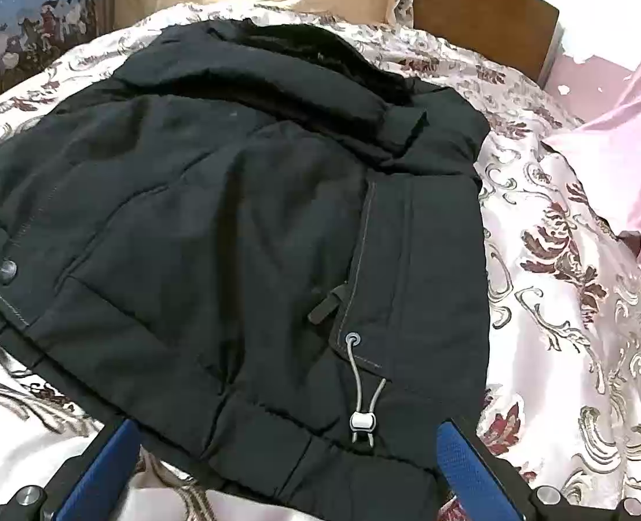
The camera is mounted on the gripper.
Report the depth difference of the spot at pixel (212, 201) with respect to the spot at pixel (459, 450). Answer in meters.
About 0.115 meters
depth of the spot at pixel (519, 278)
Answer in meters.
About 0.291 meters
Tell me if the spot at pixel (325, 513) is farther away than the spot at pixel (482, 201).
No
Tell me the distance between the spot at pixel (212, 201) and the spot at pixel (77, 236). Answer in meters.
About 0.083 meters
